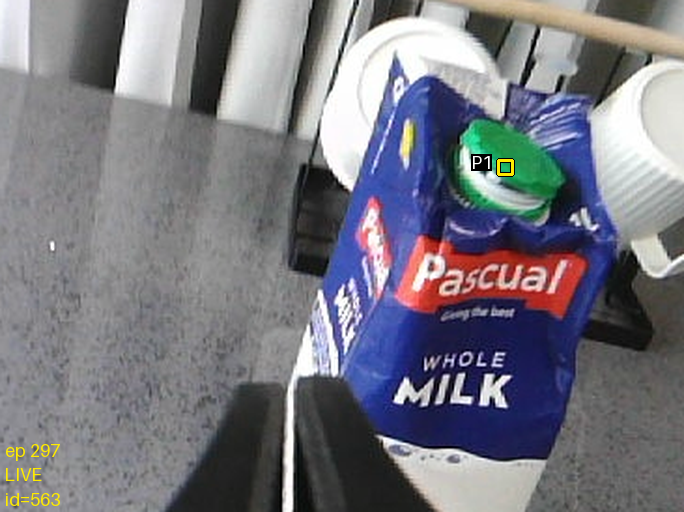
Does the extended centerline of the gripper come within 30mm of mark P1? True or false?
false

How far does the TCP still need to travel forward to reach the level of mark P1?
about 133mm

